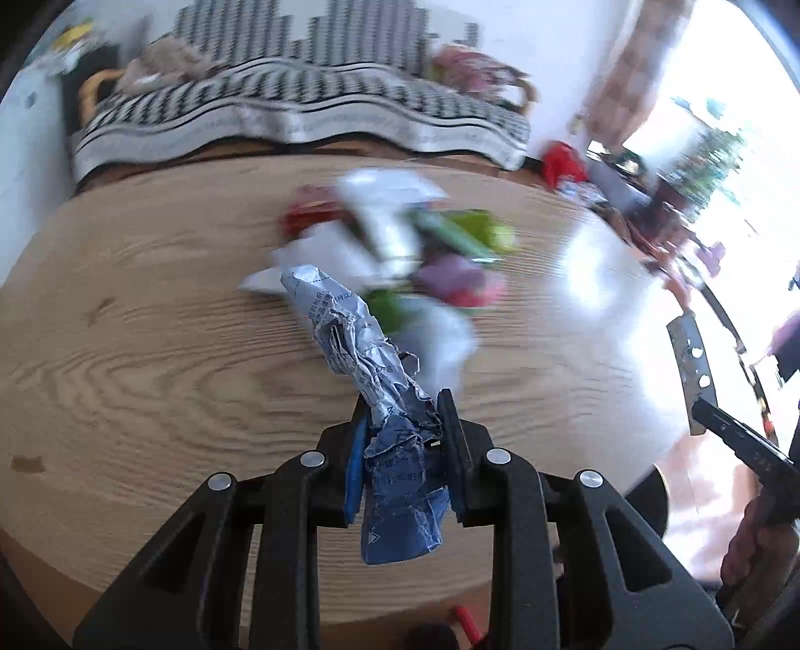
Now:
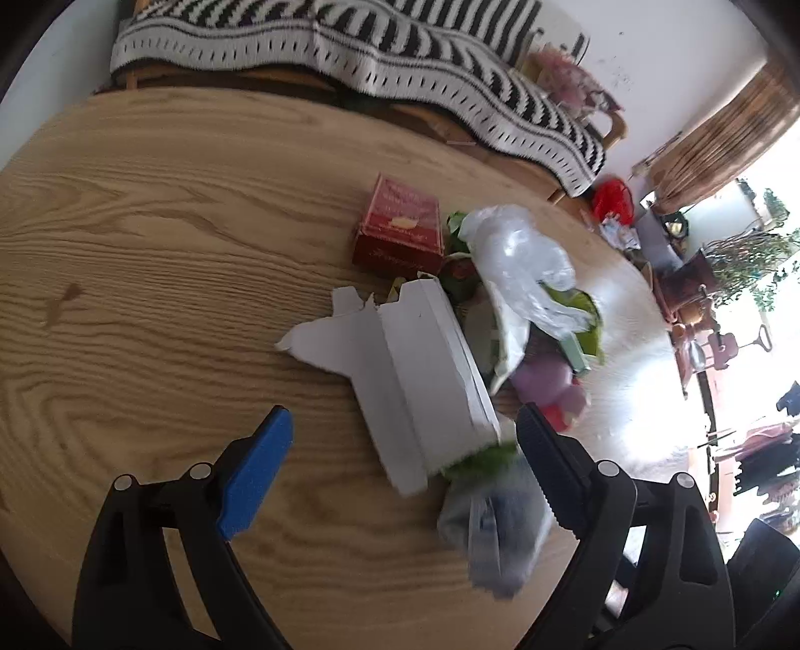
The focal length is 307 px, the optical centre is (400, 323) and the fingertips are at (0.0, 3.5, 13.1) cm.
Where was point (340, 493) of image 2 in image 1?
[300, 371]
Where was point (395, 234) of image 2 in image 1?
[308, 209]
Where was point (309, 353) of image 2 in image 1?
[259, 286]
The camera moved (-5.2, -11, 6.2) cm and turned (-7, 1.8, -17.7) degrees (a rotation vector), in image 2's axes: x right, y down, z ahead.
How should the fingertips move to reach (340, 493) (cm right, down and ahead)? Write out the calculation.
In image 1: (300, 371)
Lens distortion: too large to triangulate
Estimated depth ≈ 15.1 cm
Right of the camera ≈ -3.4 cm
Down from the camera ≈ 9.5 cm
Offset = (right, down, depth) - fingertips = (-3.4, 9.5, 15.1) - (0.0, 3.5, 13.1) = (-3.4, 6.0, 2.0) cm
Would closing now pinch that exact spot? no
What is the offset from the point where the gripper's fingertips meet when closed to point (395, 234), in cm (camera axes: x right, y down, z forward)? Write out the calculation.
In image 1: (308, 209)
Lens distortion: too large to triangulate
Estimated depth ≈ 19.4 cm
Right of the camera ≈ -0.3 cm
Down from the camera ≈ -5.8 cm
Offset = (right, down, depth) - fingertips = (-0.3, -5.8, 19.4) - (0.0, 3.5, 13.1) = (-0.3, -9.3, 6.3) cm
Would closing now pinch that exact spot? no
